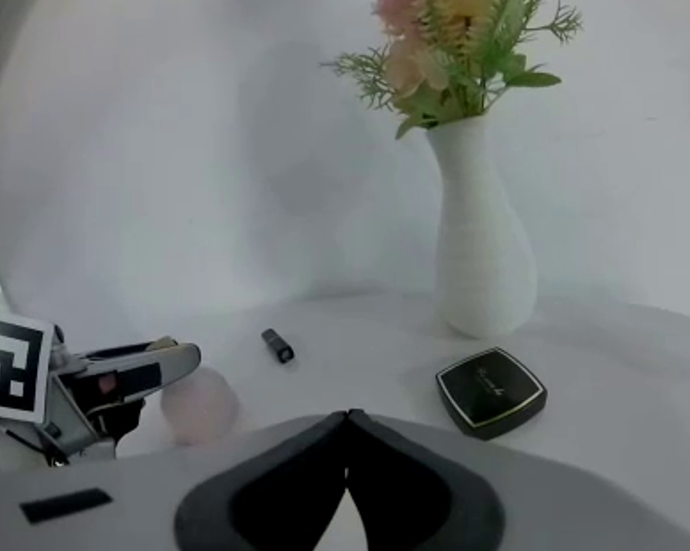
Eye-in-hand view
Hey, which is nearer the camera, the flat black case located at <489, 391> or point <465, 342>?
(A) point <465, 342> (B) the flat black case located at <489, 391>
(B) the flat black case located at <489, 391>

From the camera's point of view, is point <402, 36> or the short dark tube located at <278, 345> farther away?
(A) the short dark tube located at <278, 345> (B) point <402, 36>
(A) the short dark tube located at <278, 345>

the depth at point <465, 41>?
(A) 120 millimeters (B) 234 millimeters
(A) 120 millimeters

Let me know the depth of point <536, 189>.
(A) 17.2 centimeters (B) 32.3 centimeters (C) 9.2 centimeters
(B) 32.3 centimeters

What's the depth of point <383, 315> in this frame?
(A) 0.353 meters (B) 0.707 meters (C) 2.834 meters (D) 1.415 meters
(A) 0.353 meters

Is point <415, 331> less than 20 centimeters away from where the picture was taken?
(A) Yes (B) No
(B) No

